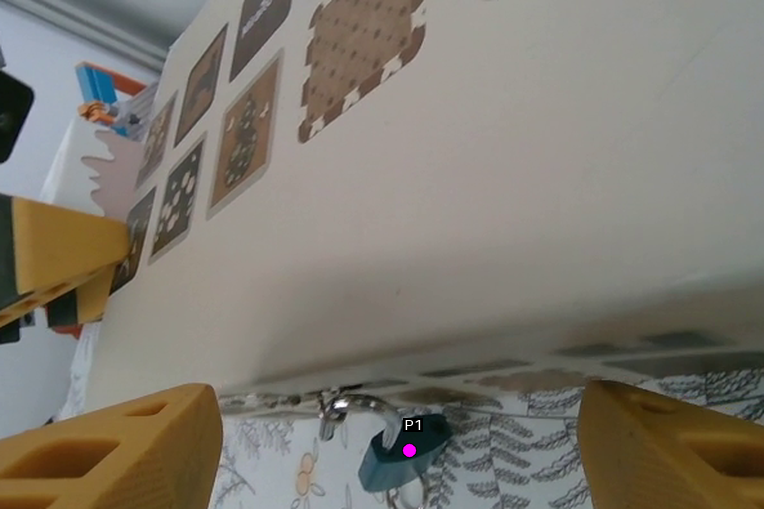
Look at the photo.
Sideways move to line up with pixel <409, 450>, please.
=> Right by 0.3 cm.
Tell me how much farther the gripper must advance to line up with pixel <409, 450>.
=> ~3.6 cm.
